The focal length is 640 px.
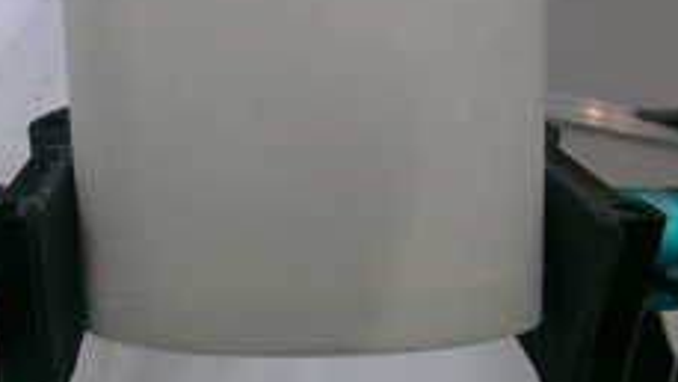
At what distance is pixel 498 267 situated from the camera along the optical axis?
0.258 ft

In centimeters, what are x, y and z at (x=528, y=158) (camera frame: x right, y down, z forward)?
(2.2, -0.4, 8.1)

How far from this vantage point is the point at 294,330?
0.071 m

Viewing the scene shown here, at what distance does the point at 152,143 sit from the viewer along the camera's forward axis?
0.069 metres

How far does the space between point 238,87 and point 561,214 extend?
0.045 metres

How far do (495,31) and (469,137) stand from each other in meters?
0.012

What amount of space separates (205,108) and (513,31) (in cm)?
3.6

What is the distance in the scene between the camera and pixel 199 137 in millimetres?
68

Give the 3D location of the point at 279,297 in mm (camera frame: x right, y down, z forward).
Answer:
(-7, 12, 71)

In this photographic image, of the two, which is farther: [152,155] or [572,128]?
[572,128]

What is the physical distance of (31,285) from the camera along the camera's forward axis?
6.8 centimetres

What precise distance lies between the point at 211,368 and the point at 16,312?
0.142 metres

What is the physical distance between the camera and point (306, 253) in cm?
7.1

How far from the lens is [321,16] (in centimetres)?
6.6

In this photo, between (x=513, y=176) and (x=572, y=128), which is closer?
(x=513, y=176)

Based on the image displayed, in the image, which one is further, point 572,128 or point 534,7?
point 572,128

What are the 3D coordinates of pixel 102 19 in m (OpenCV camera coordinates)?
(-0.027, -0.019, 0.068)

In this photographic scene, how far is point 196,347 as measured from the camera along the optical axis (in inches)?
2.83

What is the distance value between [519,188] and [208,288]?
3.8 centimetres

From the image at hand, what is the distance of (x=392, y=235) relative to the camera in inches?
2.84
